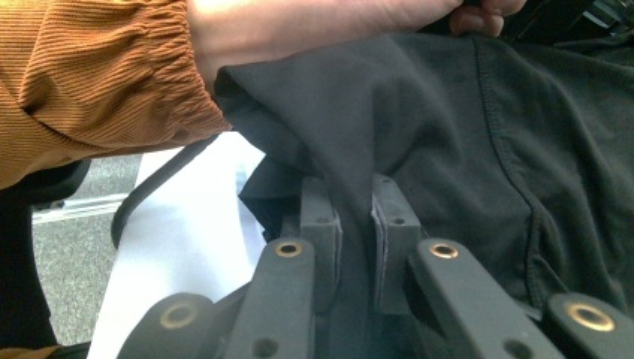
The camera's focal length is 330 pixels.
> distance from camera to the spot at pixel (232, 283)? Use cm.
Somewhere near 24.6 cm.
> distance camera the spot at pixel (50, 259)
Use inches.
Roughly 40.1 in from the viewpoint.
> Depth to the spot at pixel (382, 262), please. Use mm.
The spot at pixel (382, 262) sits about 81 mm away.
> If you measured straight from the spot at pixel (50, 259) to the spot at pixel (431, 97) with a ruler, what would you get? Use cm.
About 128.9 cm.
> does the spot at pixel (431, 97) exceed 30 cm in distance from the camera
no
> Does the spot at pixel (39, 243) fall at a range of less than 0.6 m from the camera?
no
